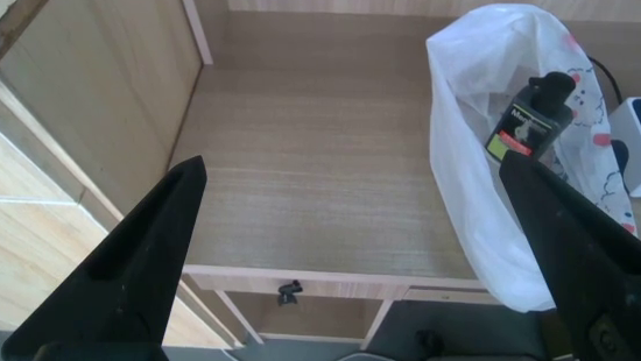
Q1. I need to know which is nearer the camera, the spot at (330, 262) or the spot at (442, 344). Answer in a sentence.
A1. Pretty sure it's the spot at (330, 262).

Q2. Depth reading at the spot at (302, 331)? I need it in cm. Tell me briefly.
A2. 93.9 cm, roughly.

Q3. How far does the spot at (145, 104) lie from the point of view of this shot? I need it in cm. Tell me briefly.
A3. Estimated at 42.2 cm.

Q4. From where this photo was taken, how far away is the spot at (237, 211)? I need it in cm. Tell me briefly.
A4. Somewhere near 44.8 cm.

Q5. Checking: how far is the spot at (638, 86) from my camera right now? I need it in cm. Tell me briefly.
A5. Estimated at 57.6 cm.

Q6. Are the camera and the spot at (352, 117) less than 100 cm apart? Write 1 for yes and 0 for no.
A6. 1

Q7. Between the spot at (638, 86) and the spot at (352, 117), what's the distance? I need it in cm. Tell me briefly.
A7. Just about 43.4 cm.

